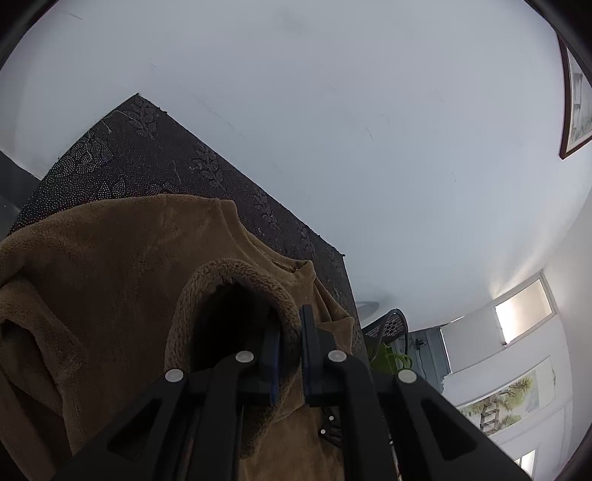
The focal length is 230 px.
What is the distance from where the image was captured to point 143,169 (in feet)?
0.831

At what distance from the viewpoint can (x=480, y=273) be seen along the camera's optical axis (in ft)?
4.138

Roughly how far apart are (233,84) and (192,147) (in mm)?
140

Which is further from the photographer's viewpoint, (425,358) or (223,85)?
(425,358)

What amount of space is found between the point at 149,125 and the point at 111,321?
320mm

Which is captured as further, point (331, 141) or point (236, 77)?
point (331, 141)

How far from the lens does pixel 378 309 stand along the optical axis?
141.2cm

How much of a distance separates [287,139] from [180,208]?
28.1 cm

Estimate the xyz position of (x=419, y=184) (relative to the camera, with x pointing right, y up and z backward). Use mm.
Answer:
(351, 163, -575)

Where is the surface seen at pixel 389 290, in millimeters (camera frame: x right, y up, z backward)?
(516, -274, -1176)

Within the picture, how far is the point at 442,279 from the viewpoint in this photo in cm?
119.7

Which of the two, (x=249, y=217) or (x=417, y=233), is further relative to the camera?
(x=417, y=233)

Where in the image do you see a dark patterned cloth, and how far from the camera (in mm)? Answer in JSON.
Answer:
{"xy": [146, 147], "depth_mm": 271}

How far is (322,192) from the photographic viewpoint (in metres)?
0.578

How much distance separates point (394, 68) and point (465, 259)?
111.8 centimetres

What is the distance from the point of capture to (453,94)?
0.345 meters

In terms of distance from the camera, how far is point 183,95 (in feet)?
1.065

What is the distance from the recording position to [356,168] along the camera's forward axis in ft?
1.717
